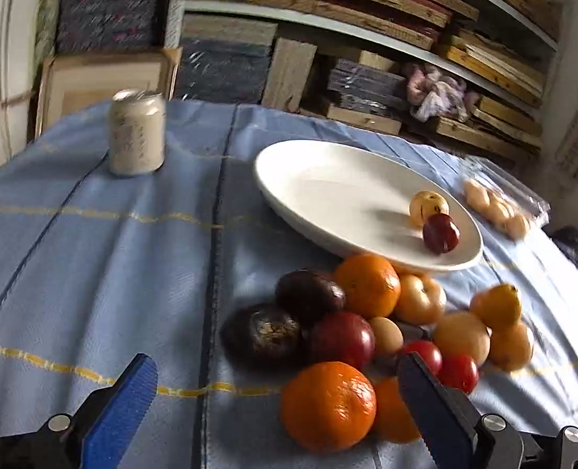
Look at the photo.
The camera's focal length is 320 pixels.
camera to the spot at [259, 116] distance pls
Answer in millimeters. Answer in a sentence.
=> From the look of it, the spot at [259, 116] is 612 millimetres from the camera.
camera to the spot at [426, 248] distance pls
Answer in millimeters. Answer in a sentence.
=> From the look of it, the spot at [426, 248] is 317 millimetres from the camera.
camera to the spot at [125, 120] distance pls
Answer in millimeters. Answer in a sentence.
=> From the look of it, the spot at [125, 120] is 283 millimetres from the camera.
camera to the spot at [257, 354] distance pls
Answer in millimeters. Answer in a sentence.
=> From the look of it, the spot at [257, 354] is 168 millimetres from the camera.
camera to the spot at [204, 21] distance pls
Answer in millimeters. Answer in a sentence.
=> From the look of it, the spot at [204, 21] is 1102 millimetres from the camera.
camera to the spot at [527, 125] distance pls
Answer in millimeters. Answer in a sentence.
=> From the look of it, the spot at [527, 125] is 1302 millimetres from the camera.
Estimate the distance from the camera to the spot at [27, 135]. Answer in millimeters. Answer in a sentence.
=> In this image, the depth of the spot at [27, 135] is roughly 1081 millimetres.
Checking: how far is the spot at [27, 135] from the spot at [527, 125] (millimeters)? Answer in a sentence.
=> Measured point to point, the spot at [27, 135] and the spot at [527, 125] are 2510 millimetres apart.
